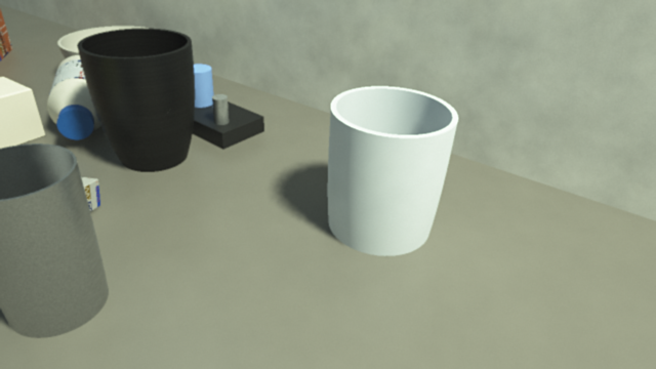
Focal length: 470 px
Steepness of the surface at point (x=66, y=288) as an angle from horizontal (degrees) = 89
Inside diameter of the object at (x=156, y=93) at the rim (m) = 0.08
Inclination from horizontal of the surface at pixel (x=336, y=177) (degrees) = 88
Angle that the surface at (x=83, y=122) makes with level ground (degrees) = 90
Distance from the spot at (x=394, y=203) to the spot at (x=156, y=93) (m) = 0.21
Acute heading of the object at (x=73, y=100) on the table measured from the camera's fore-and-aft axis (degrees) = 22
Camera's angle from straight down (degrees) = 58
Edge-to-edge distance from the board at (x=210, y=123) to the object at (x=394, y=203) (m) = 0.14
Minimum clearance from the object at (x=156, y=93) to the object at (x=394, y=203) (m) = 0.14
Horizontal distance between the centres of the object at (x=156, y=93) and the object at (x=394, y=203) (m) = 0.22
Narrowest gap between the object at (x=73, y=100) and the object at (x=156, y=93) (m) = 0.02
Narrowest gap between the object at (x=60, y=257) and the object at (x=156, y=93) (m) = 0.11
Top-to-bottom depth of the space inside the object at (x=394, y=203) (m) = 0.09
